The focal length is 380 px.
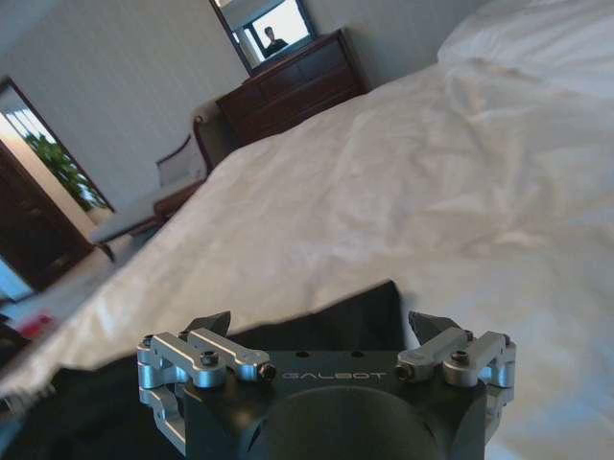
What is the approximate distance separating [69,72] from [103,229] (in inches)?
63.68

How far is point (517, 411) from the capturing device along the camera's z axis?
0.239m

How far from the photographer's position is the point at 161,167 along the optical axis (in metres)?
3.962

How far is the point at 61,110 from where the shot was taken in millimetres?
3941

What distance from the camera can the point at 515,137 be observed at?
0.547m

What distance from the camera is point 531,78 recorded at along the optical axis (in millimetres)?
703

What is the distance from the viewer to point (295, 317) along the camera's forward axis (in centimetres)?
44.4

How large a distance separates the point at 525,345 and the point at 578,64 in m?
0.487

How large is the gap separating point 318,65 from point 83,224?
12.679 feet

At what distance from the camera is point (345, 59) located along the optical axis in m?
2.778

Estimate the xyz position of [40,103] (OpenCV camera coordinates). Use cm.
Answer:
(-278.4, -138.4, 394.6)

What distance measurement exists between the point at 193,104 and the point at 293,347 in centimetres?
369.2

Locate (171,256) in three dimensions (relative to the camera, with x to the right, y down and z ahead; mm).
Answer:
(-291, 50, 830)

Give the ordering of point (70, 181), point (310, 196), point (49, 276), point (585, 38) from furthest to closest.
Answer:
point (70, 181) > point (49, 276) > point (310, 196) > point (585, 38)

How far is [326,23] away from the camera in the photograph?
3.101m

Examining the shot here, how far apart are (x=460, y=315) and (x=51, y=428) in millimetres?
454

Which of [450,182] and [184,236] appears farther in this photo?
[184,236]

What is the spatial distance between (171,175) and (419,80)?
3236mm

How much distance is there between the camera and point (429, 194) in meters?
0.546

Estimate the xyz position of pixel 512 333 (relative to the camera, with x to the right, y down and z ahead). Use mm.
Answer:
(160, 76, 284)

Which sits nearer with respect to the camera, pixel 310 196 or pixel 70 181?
pixel 310 196

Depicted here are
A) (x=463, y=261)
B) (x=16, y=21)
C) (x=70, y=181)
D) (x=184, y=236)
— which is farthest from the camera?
(x=70, y=181)

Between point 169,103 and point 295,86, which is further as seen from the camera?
point 169,103
